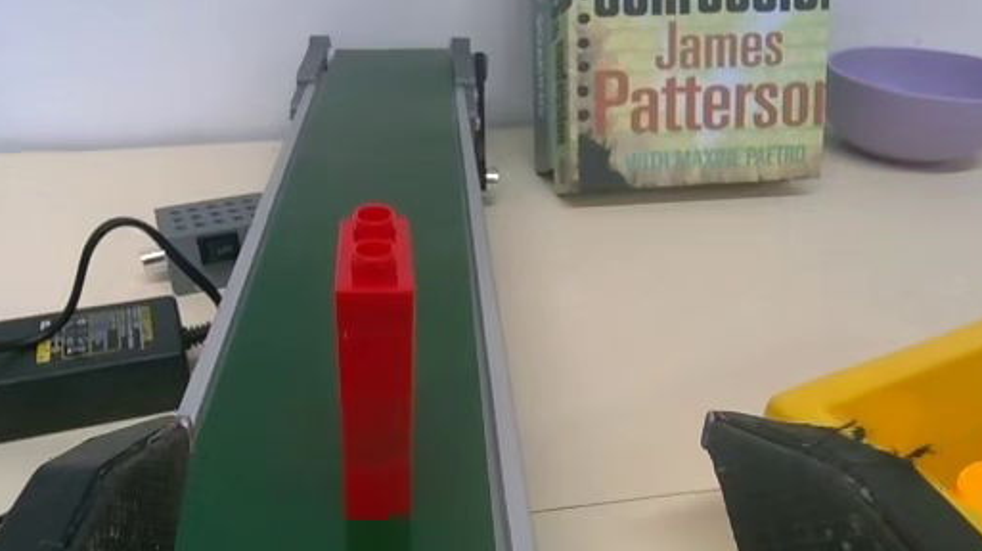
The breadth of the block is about 0.6 inches.
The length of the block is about 3.0 inches.
